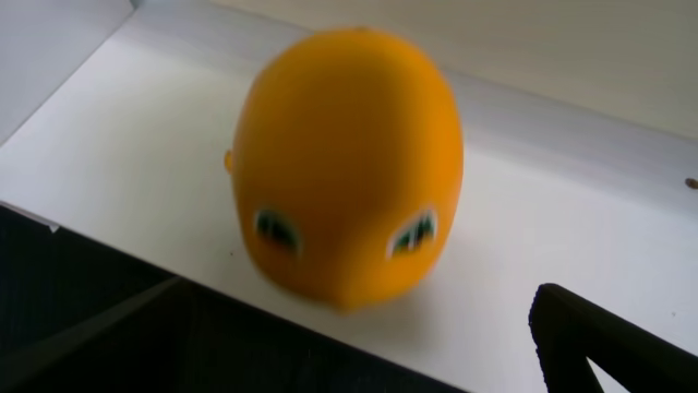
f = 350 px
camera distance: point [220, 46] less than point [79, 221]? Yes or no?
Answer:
No.
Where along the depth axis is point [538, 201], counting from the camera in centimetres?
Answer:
20.6 centimetres.
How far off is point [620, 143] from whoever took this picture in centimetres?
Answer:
22.5 centimetres.
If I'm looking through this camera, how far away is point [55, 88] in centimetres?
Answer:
24.2 centimetres.
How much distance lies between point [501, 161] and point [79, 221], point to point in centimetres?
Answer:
25.0 centimetres.
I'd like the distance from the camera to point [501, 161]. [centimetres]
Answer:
21.9 centimetres.
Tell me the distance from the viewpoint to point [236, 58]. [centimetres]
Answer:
25.8 centimetres.
